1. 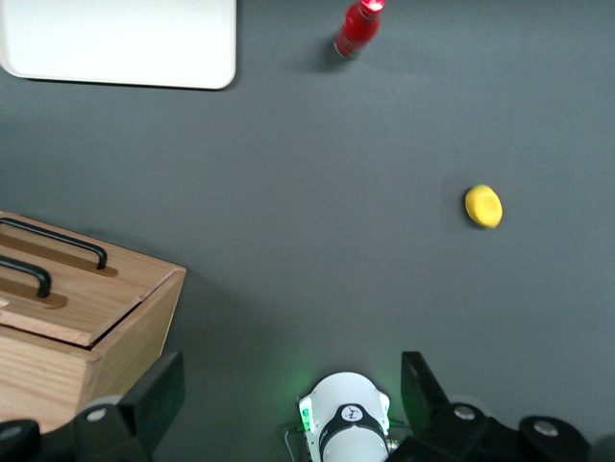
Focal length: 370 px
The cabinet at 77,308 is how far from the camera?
About 42.8 cm
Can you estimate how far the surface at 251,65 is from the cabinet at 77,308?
About 46.0 cm
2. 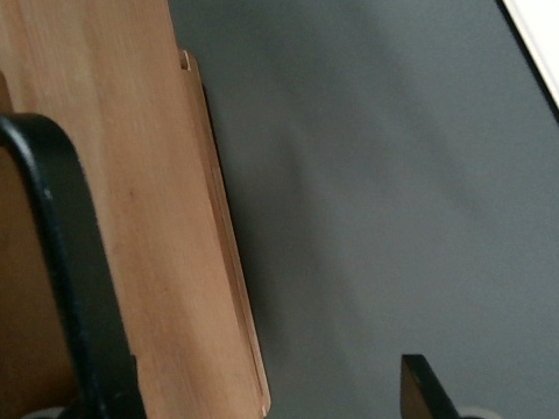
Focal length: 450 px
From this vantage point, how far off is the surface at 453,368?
About 34.6 cm
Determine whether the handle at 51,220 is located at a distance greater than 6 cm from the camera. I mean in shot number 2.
Yes
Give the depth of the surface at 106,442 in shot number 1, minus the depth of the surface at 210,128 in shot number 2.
-30.7 cm
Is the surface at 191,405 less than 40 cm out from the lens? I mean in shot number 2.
Yes
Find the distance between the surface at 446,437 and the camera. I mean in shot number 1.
About 8.7 cm
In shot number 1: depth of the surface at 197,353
About 73.4 cm
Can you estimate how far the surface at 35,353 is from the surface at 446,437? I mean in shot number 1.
About 41.9 cm
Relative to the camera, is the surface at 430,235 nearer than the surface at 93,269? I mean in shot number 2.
No
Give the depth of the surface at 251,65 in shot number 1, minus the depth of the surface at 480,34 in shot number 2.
34.0 cm
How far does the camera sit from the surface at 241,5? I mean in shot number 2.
About 36.4 cm
